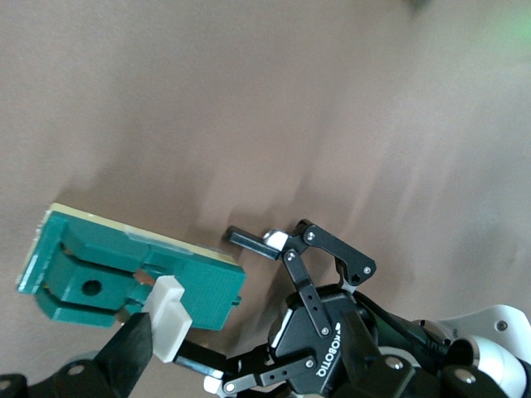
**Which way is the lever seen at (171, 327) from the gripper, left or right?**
left

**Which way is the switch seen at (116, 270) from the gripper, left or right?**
left

